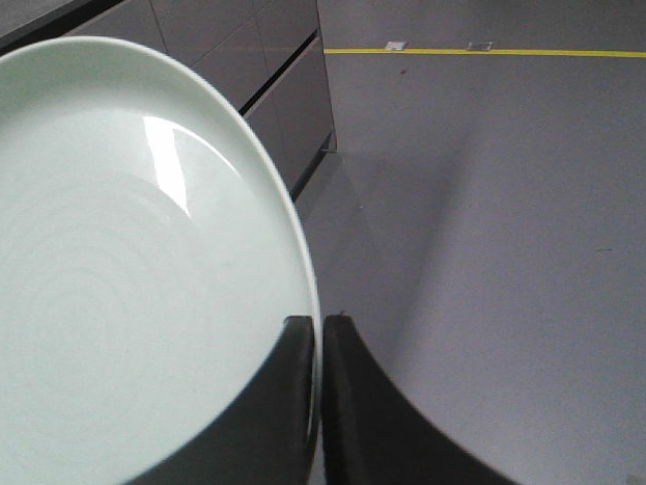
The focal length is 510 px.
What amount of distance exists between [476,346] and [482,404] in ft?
0.528

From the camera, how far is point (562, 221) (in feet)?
5.291

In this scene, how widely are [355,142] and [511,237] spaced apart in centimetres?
79.8

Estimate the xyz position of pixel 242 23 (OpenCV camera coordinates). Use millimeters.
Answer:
(-211, -572, 1324)

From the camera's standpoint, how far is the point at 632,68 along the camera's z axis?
224.4 centimetres

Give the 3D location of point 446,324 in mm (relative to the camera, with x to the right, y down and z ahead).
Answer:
(329, 219, 1387)

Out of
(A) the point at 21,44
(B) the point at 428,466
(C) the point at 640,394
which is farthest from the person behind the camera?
(C) the point at 640,394

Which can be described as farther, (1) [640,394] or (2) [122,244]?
(1) [640,394]

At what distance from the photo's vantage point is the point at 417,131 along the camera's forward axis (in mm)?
2118

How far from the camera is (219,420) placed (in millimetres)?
80

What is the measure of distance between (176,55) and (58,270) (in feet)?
3.504

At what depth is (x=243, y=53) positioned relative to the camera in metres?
1.353

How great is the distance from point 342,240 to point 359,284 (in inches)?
8.18

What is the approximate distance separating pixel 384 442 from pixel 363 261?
1542 millimetres

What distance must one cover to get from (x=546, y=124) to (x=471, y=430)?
1341 mm

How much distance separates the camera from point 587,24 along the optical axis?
8.637 feet

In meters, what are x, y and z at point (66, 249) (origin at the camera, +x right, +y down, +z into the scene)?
(-0.087, 0.002, 0.174)

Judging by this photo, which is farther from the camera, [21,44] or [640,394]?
[640,394]

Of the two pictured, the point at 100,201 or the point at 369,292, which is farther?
the point at 369,292

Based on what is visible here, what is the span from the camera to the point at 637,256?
1.470 metres

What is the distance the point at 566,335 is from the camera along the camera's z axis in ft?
4.305

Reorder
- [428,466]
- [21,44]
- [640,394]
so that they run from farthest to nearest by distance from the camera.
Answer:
[640,394]
[21,44]
[428,466]

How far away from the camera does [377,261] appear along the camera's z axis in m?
1.597
